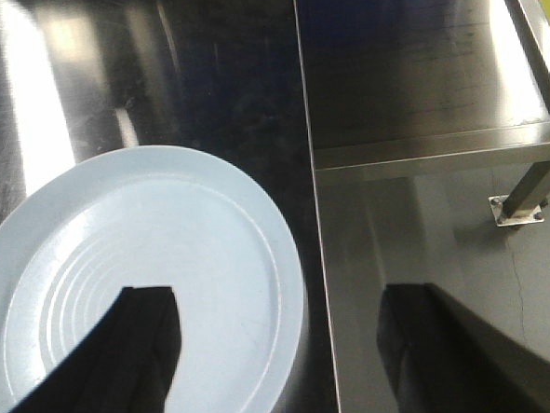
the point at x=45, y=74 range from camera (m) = 0.345
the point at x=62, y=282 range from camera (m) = 0.261
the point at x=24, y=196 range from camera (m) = 0.297
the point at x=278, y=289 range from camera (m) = 0.241
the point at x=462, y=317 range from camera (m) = 0.096
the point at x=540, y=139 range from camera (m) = 0.705
